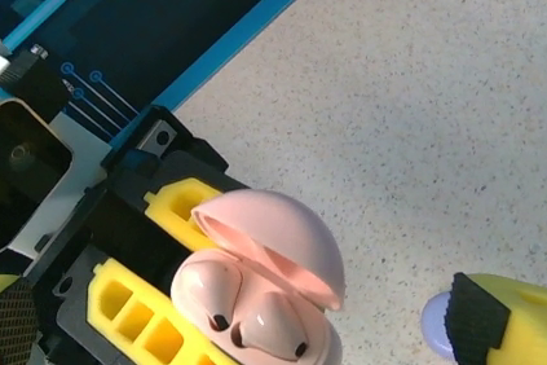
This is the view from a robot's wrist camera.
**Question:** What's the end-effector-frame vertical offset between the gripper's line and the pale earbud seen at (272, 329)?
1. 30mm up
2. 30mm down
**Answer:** 2

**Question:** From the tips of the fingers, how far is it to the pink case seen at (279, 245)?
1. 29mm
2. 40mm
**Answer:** 1

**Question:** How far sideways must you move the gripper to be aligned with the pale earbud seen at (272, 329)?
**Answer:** 8mm to the right

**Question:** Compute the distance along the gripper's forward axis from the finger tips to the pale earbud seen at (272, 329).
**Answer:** 19mm

